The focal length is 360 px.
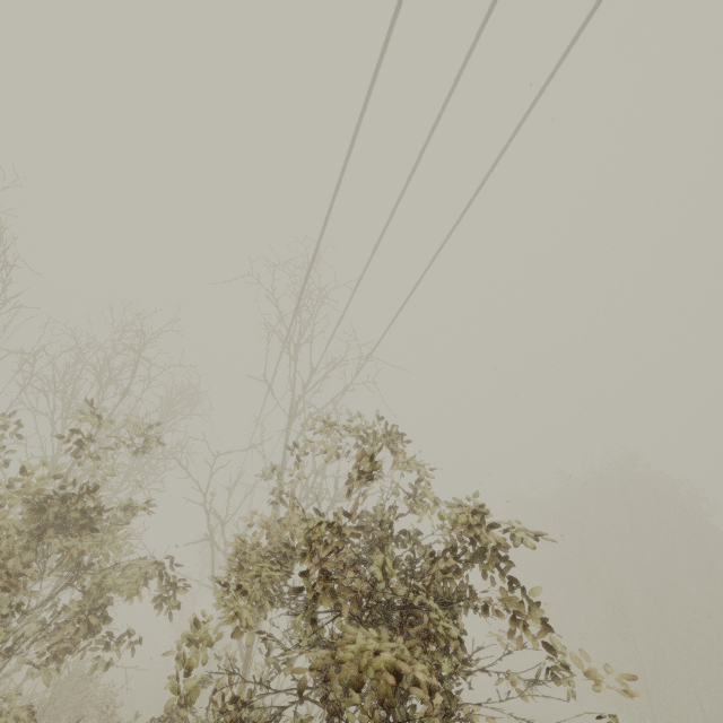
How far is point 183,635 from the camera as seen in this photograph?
3139mm

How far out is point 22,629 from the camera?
20.2 ft

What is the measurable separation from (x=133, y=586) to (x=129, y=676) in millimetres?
34519

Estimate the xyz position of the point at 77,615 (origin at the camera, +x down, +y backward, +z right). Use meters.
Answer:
(2.83, -4.04, -3.17)

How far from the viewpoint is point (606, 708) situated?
96.3 feet

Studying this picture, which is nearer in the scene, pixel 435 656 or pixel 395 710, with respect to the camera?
pixel 435 656

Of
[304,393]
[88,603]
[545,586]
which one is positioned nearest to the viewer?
[88,603]

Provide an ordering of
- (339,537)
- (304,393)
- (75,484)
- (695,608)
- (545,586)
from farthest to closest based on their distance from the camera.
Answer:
1. (545,586)
2. (695,608)
3. (304,393)
4. (75,484)
5. (339,537)

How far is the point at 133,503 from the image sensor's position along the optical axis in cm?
484

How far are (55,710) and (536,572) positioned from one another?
1368 inches

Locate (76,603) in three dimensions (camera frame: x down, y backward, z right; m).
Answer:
(2.72, -4.06, -3.21)

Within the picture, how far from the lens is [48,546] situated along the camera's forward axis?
14.3 feet

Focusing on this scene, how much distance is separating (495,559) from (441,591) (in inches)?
20.9

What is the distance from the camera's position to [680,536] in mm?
23656

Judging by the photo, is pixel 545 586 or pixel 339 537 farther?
pixel 545 586

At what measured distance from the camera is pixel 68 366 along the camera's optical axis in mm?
8375

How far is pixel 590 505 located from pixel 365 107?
31.5 metres

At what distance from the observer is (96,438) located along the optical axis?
8.59m

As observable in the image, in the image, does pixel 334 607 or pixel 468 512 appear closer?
pixel 468 512
